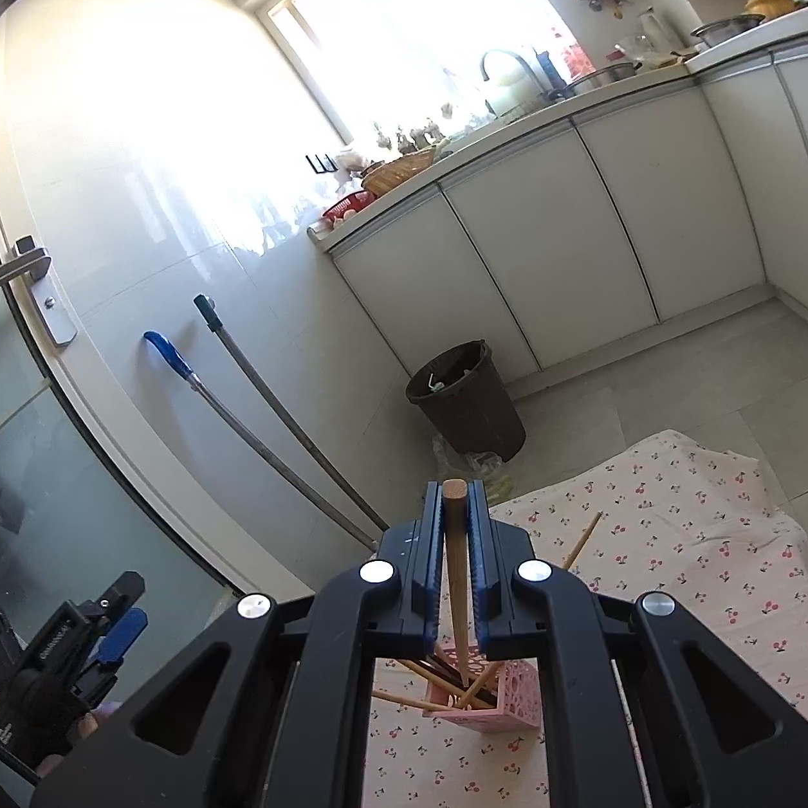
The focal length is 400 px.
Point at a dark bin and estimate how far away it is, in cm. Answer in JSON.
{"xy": [472, 411], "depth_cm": 101.0}
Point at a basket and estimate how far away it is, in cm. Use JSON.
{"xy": [383, 179], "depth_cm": 106.1}
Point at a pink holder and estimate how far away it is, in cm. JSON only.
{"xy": [519, 702], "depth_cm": 27.4}
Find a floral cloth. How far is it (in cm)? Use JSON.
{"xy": [690, 524], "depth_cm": 37.7}
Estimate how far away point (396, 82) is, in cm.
130.0
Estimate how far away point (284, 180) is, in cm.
102.4
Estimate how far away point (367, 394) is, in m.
1.080
